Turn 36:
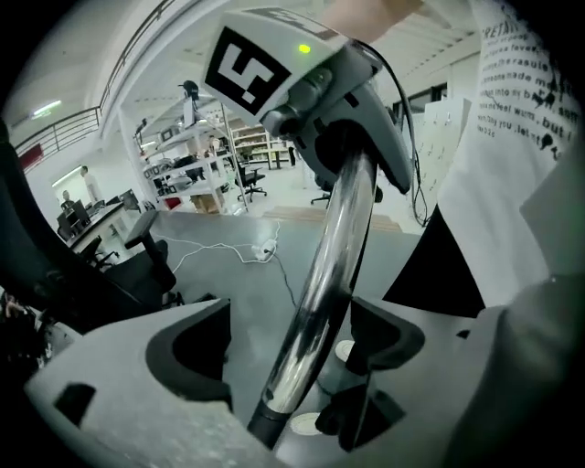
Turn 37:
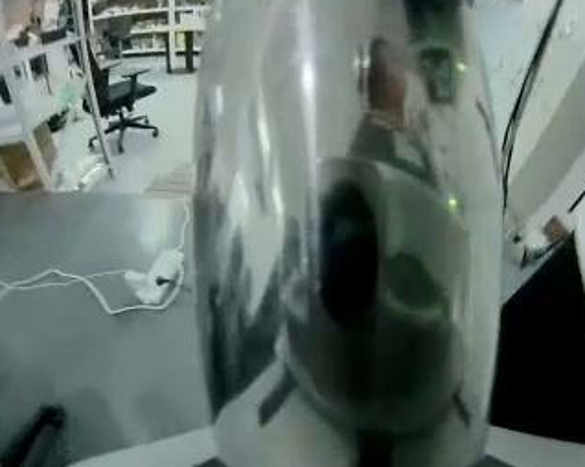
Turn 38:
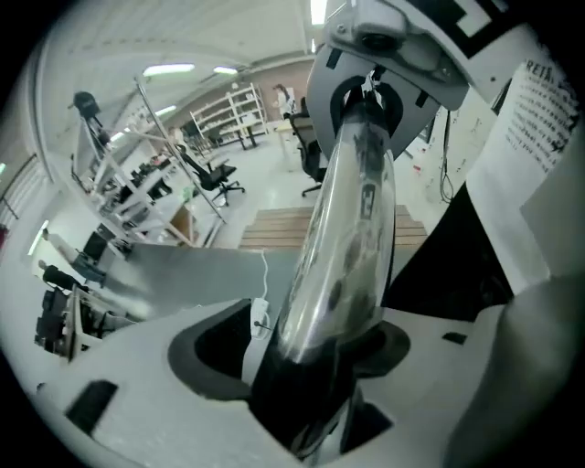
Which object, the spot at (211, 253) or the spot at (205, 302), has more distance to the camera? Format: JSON {"estimate": "spot at (211, 253)"}
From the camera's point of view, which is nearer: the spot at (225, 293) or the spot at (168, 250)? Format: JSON {"estimate": "spot at (225, 293)"}
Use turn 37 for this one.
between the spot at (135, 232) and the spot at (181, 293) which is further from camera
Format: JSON {"estimate": "spot at (135, 232)"}
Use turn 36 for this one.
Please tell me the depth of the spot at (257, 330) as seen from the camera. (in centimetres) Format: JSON {"estimate_cm": 67.1}
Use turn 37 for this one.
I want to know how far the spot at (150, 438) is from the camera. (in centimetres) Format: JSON {"estimate_cm": 61.6}
